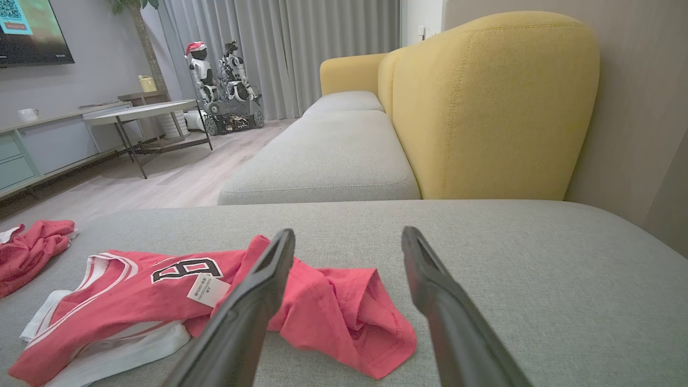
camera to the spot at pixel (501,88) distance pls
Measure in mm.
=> 496
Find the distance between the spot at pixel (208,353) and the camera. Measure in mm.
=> 60
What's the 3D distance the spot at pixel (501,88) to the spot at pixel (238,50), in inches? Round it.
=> 152
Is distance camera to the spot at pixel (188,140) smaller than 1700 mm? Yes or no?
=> no
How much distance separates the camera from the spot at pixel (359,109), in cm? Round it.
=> 165
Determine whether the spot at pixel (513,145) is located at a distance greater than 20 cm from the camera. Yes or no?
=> yes
